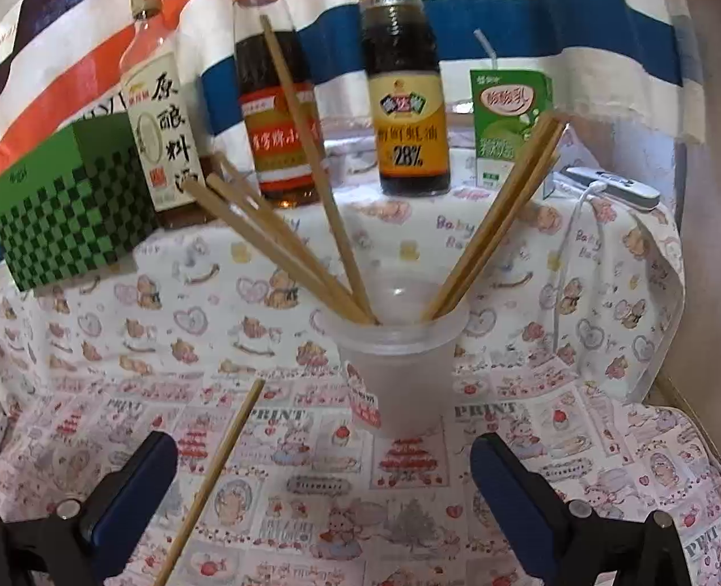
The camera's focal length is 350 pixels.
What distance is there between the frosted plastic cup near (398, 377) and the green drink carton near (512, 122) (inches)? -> Approximately 9 in
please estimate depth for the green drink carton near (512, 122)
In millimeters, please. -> Approximately 238 mm
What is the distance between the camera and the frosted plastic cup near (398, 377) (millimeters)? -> Approximately 203 mm
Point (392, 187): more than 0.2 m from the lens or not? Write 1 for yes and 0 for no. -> 1
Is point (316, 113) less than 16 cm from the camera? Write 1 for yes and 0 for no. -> 0
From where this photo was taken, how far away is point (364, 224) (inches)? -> Approximately 10 in
